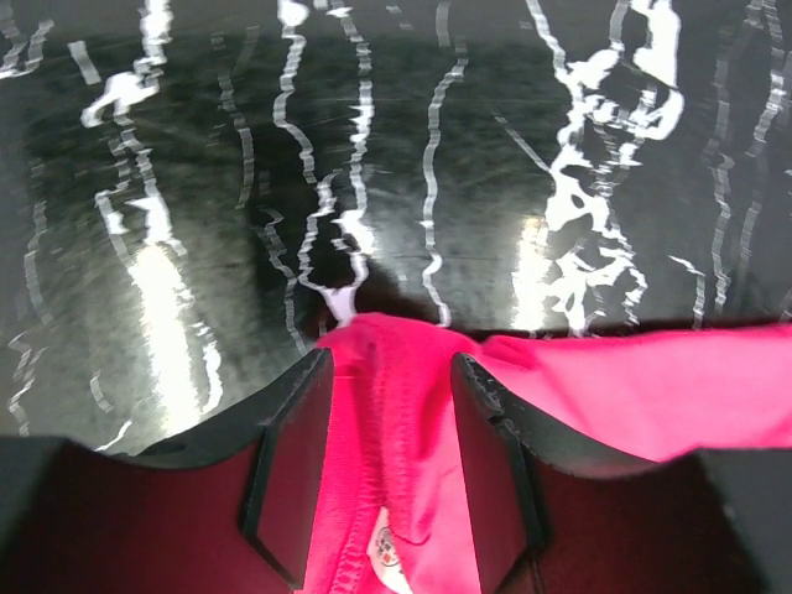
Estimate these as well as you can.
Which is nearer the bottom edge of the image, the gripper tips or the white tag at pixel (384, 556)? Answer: The white tag at pixel (384, 556) is closer to the bottom edge than the gripper tips.
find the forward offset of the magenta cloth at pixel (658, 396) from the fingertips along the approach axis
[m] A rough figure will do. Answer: 0.03m from the fingertips.
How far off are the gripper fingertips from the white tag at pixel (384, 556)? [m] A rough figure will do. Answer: I'd put it at 0.10m.
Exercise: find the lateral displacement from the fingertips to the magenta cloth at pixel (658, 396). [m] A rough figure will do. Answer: Roughly 0.12m right for the magenta cloth at pixel (658, 396).
